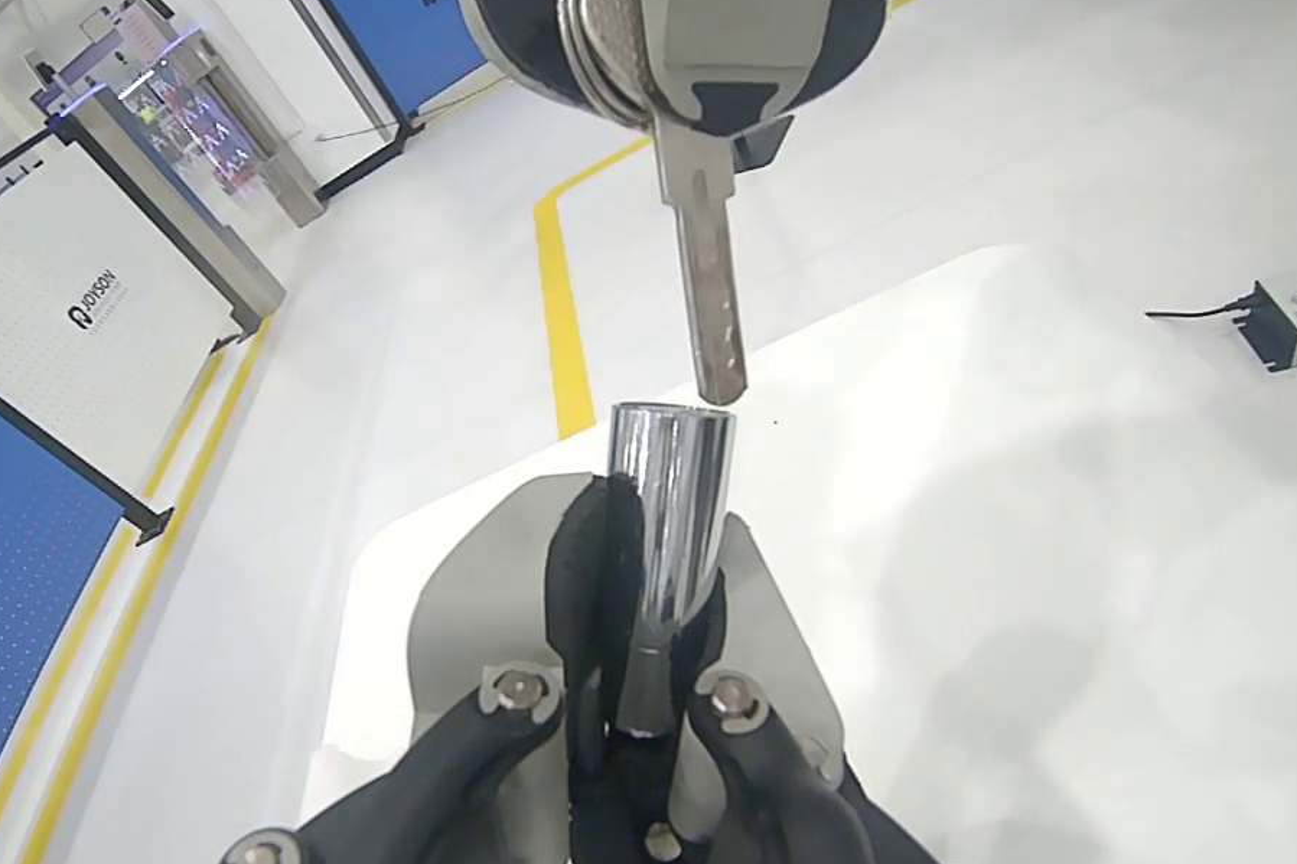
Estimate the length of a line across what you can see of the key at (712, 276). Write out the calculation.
Actual span ≈ 3.8 cm
Endpoints: (690, 127), (732, 401)
Span in pixels = √((732 − 690)² + (401 − 127)²) = 277 px
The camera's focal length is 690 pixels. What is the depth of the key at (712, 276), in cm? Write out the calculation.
Depth = focal length × actual span / span in pixels = 690 × 3.8 / 277 = 9.5 cm
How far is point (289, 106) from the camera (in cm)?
434.8
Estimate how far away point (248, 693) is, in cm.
166.1
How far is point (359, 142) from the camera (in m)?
4.568
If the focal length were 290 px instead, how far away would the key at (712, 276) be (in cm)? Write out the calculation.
Depth = focal length × actual span / span in pixels = 290 × 3.8 / 277 = 4.0 cm
